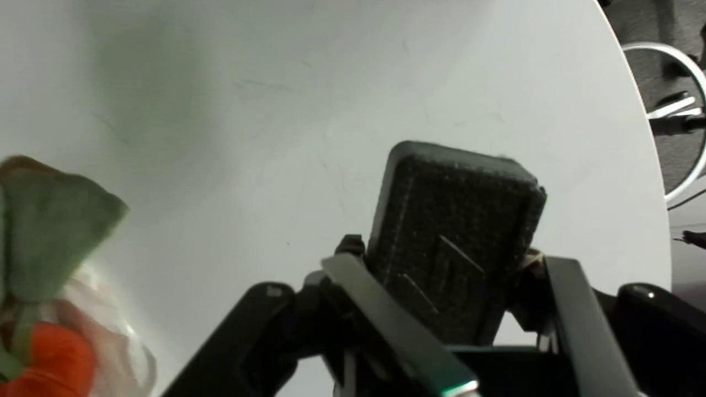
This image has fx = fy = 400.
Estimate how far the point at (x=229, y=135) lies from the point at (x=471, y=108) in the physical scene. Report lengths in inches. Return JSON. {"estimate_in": 7.2}
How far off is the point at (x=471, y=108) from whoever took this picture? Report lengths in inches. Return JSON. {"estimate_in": 12.1}
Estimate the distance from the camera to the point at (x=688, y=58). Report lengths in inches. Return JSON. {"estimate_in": 44.5}
